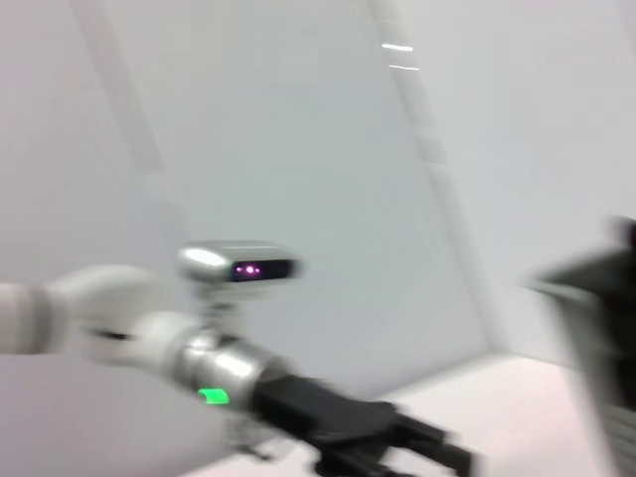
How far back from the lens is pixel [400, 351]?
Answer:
about 36.1 in
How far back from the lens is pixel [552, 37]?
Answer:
about 25.0 in
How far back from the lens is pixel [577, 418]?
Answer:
about 25.0 in
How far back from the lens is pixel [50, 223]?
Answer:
about 28.9 in
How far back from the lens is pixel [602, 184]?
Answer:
about 25.2 in
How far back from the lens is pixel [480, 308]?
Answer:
about 36.7 in
